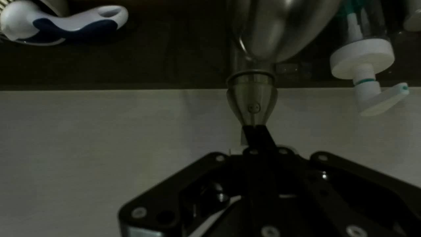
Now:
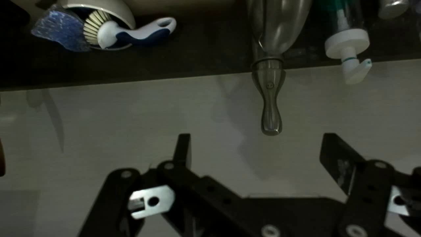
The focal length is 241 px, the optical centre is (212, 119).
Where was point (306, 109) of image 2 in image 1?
[298, 144]
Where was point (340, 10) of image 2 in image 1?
[352, 14]
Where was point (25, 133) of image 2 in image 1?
out of view
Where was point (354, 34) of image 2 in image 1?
[374, 46]
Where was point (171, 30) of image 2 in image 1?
[119, 23]
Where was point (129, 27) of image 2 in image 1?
[55, 13]
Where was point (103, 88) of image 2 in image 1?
[20, 97]
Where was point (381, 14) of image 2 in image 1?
[407, 24]
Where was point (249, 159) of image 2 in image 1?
hidden
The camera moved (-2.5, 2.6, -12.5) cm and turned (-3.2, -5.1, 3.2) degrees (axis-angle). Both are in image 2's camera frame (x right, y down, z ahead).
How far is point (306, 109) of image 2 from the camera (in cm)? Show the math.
In image 1: (298, 144)
Lens distortion: small
With the camera's turn undone = (298, 144) rotated by (3.2, 5.1, -3.2) degrees = (324, 126)
Disparity in x = 324 - 306 = 18 px
Pixels from centre = 324 - 212 = 112 px
Depth = (focal length · move right - pixels from centre · move ahead) / disparity = (241 · (-2.5) - 112 · (-12.5)) / 18 = (-602.5 - (-1400)) / 18 = 797.5 / 18 = 44.3 cm
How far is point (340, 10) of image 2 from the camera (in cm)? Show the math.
In image 1: (352, 14)
Lens distortion: small
With the camera's turn undone = (352, 14) rotated by (3.2, 5.1, -3.2) degrees = (380, -18)
Disparity in x = 380 - 340 = 40 px
Pixels from centre = 380 - 212 = 168 px
Depth = (focal length · move right - pixels from centre · move ahead) / disparity = (241 · (-2.5) - 168 · (-12.5)) / 40 = (-602.5 - (-2100)) / 40 = 1497.5 / 40 = 37.4 cm
